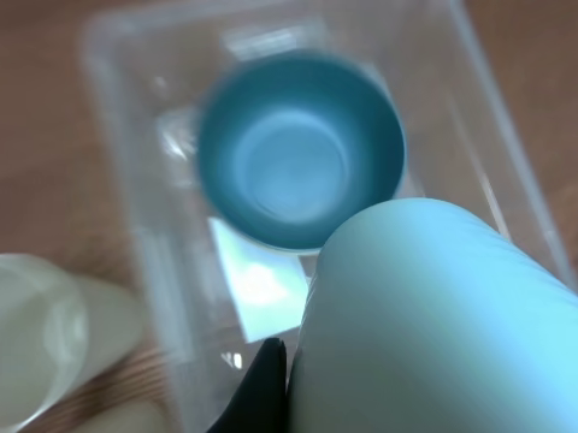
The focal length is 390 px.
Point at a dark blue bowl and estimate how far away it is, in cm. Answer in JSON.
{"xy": [302, 140], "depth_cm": 37.4}
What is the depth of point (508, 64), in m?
0.452
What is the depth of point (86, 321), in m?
0.218
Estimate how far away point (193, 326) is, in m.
0.367
